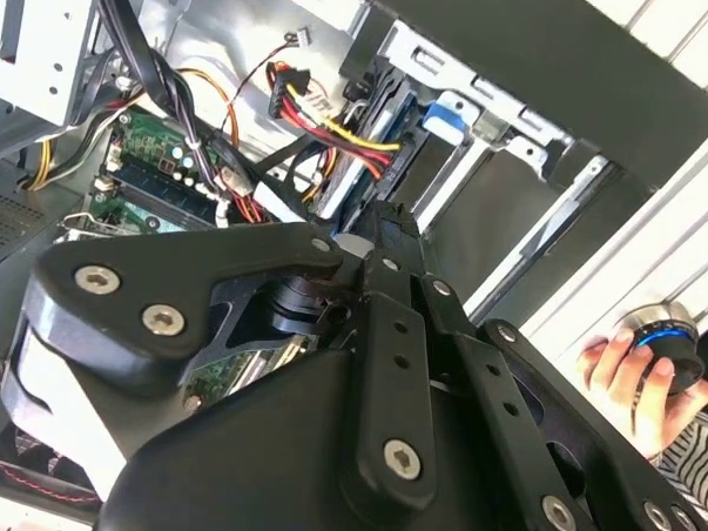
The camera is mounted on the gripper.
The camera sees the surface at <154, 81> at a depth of 224 mm.
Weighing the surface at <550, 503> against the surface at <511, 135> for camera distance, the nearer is the surface at <550, 503>.
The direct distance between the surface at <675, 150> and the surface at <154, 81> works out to 229 mm.
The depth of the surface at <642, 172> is 176 mm.
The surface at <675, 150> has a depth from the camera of 171 mm.
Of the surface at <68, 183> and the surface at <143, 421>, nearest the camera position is the surface at <143, 421>.
